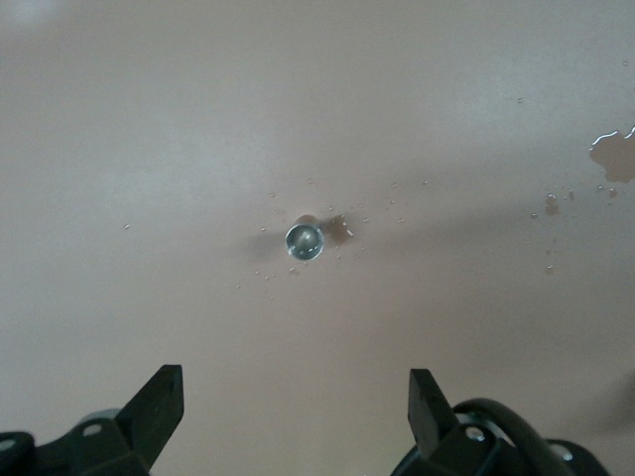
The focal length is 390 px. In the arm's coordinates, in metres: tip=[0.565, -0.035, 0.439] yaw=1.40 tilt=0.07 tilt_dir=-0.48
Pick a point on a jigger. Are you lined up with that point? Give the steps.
Jigger: at (305, 239)
Where the gripper would land: (317, 251)
Gap right in the picture ≈ -0.017 m
Gap up in the picture ≈ 0.014 m
Picture right, in the arm's axes = (cos(yaw), sin(yaw)) = (cos(1.40), sin(1.40)) = (0.170, 0.985)
Picture up, in the arm's axes = (-sin(yaw), cos(yaw)) = (-0.985, 0.170)
Move = gap right · picture right + gap up · picture up = -0.017 · (0.170, 0.985) + 0.014 · (-0.985, 0.170) = (-0.017, -0.014) m
New position = tip + move = (0.565, -0.035) + (-0.017, -0.014) = (0.548, -0.049) m
Distance to move = √((-0.017)² + (-0.014)²) = 0.022 m
Lined up (within 0.02 m)? 0.022 ≥ 0.02, so no
